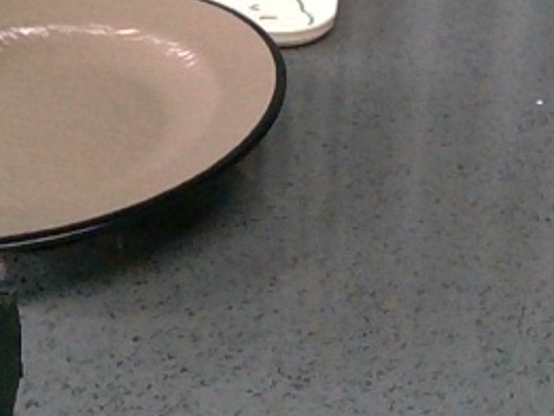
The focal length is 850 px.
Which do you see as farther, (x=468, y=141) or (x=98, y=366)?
(x=468, y=141)

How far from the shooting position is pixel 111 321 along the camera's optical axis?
31.4 cm

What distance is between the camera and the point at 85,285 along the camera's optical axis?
330 mm

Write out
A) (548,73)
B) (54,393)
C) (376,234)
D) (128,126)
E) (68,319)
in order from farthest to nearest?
(548,73) → (128,126) → (376,234) → (68,319) → (54,393)

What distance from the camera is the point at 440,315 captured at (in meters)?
0.32

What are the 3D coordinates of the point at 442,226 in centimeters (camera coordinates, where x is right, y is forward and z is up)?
(7.0, 36.2, -0.7)

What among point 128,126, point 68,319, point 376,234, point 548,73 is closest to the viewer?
point 68,319

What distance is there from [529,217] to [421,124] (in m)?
0.09

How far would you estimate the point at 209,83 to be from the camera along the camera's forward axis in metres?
0.39

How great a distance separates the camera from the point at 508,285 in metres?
0.33

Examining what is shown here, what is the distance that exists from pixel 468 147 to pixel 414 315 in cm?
12.4

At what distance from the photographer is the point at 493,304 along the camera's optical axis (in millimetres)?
323

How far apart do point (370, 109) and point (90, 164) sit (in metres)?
0.15

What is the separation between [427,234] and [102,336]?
0.457 feet

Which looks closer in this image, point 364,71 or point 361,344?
point 361,344

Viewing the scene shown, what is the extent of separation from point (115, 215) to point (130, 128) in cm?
10.5

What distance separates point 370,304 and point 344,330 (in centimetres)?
1.7

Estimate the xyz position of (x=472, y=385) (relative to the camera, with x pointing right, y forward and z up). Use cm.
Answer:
(6.5, 29.0, -5.9)

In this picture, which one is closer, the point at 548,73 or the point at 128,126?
the point at 128,126

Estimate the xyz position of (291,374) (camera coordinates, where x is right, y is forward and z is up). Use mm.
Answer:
(5, 295, -56)

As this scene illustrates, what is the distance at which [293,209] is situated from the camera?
37.1cm

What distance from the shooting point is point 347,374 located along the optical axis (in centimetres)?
29.5

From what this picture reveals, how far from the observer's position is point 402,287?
0.33 meters
